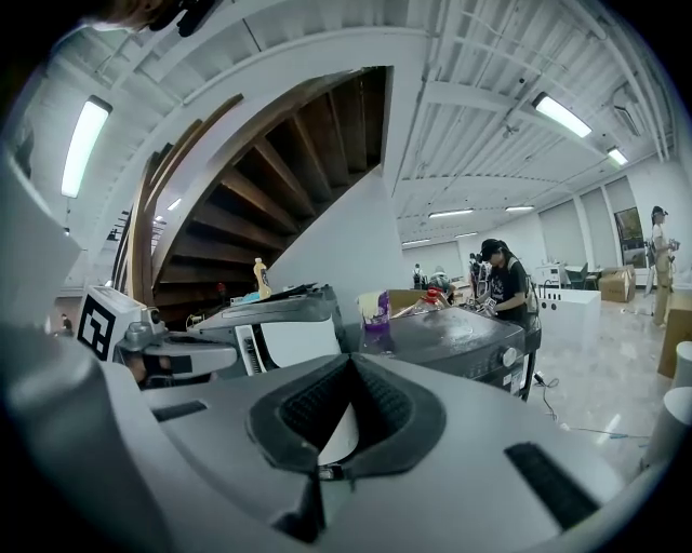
Which is the closer of the two, the spot at 317,149 or the spot at 243,202? Answer in a sentence. -> The spot at 243,202 is in front.
How far is the spot at 335,220 located from the spot at 303,327? Tell me briefly. -> Roughly 151.1 centimetres.
how far away is the spot at 303,327 from the camera in this shot
Tell me briefly. -> Maybe 60.2 centimetres.
camera to the spot at 322,158 distance pls
Tell me briefly. -> Roughly 127.7 centimetres.
Is the spot at 385,179 farther from the camera than the spot at 443,304? Yes or no? -> yes
Depth of the spot at 335,220 from the viewer? Tell me briefly. -> Roughly 185.9 centimetres.
